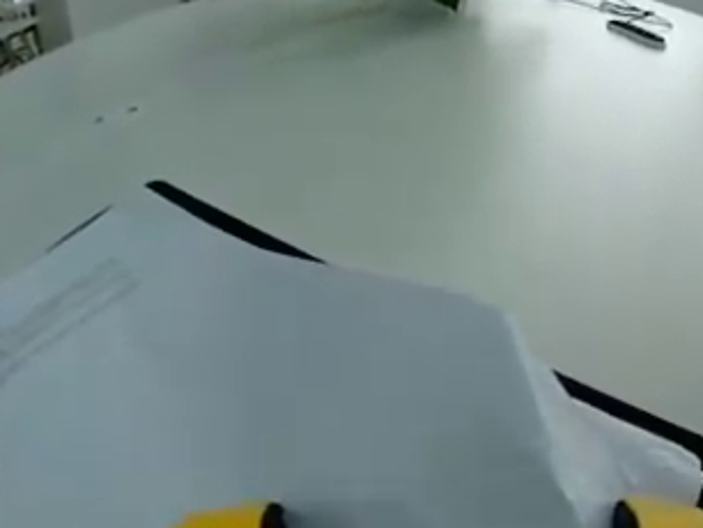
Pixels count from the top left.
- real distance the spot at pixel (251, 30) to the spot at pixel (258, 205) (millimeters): 448
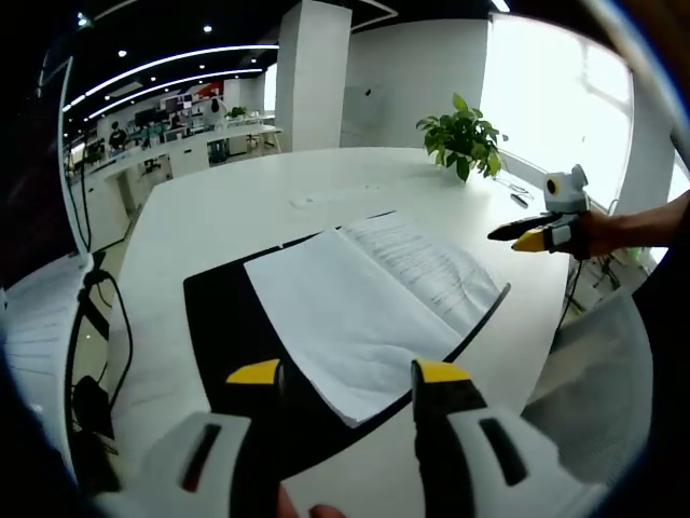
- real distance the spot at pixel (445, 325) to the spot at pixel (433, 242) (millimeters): 204
